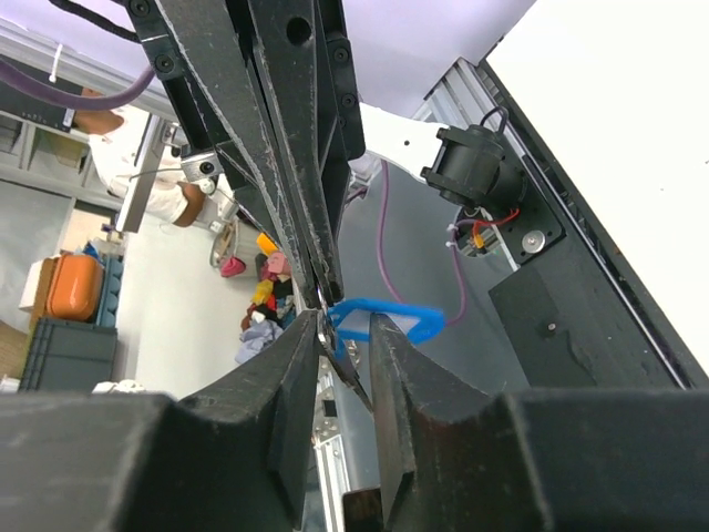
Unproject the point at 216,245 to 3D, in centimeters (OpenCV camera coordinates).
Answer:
(-98.2, -13.8, 315.9)

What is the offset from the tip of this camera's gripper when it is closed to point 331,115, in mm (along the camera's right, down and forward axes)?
(-5, -77, 21)

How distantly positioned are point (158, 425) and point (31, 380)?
2.377 m

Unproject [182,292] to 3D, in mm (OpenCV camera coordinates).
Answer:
(-1086, 176, 2780)

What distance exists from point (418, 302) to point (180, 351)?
216.9cm

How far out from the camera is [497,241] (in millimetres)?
583

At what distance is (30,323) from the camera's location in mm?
2215

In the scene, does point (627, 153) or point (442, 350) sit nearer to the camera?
point (627, 153)

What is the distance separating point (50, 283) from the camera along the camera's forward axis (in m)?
2.302

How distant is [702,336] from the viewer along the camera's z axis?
14.99 inches

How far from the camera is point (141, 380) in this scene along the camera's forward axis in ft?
7.464

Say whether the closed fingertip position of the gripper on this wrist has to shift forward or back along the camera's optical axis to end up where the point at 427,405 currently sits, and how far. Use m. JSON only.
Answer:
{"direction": "back", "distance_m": 0.078}

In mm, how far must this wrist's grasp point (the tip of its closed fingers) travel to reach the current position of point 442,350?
499

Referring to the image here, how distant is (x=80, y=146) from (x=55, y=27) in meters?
2.704

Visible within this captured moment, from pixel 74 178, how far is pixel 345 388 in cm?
296.6

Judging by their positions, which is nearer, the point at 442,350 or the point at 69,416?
the point at 69,416

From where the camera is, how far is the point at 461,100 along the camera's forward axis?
0.714 meters

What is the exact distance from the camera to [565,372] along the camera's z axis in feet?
1.541

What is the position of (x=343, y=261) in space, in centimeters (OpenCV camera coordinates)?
(-1.7, -0.7, 89.0)

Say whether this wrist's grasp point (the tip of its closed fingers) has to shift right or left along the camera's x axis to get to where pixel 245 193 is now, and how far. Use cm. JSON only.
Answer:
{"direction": "left", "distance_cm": 4.1}

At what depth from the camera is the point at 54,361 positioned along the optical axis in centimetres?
199.1

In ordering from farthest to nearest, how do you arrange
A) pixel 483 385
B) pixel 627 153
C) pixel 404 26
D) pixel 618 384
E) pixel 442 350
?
pixel 404 26 → pixel 442 350 → pixel 483 385 → pixel 627 153 → pixel 618 384

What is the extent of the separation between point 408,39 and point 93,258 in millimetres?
2433

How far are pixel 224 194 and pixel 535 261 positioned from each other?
3.918 ft

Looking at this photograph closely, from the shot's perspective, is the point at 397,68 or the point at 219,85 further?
the point at 397,68

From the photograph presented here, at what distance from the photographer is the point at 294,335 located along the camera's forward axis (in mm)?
116

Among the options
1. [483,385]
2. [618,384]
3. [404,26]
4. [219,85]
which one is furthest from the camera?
[404,26]
